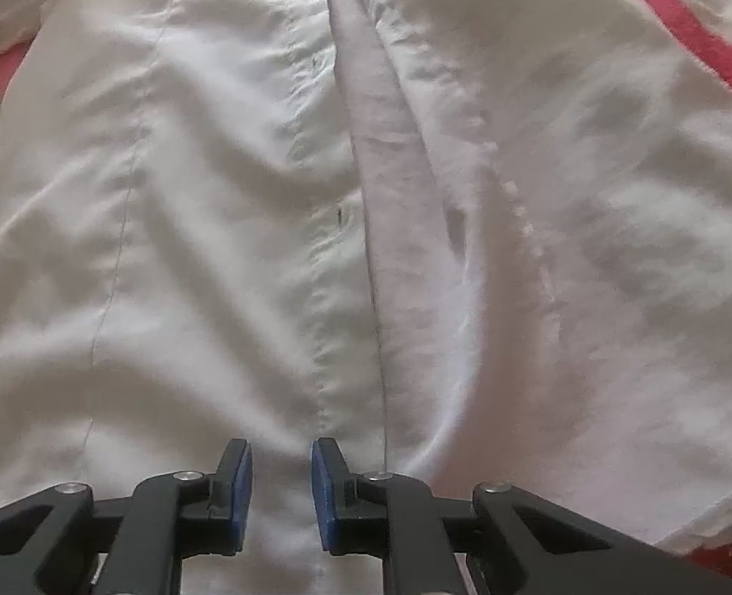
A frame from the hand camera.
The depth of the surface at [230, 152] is 21.1 cm.
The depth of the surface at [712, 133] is 14.8 cm.
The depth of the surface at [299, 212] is 19.1 cm.
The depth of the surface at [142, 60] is 25.6 cm.
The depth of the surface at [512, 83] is 19.0 cm.
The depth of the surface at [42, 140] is 25.0 cm.
